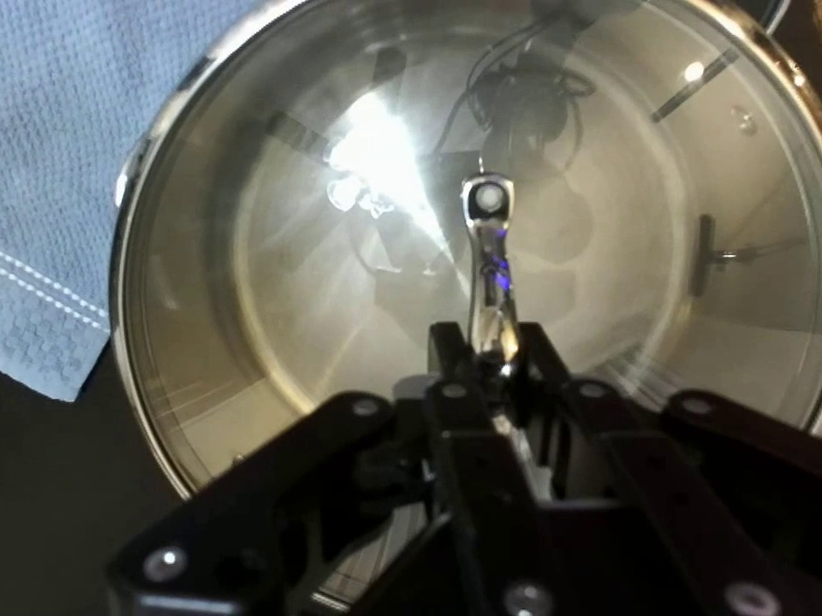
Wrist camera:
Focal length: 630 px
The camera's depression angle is 71 deg.
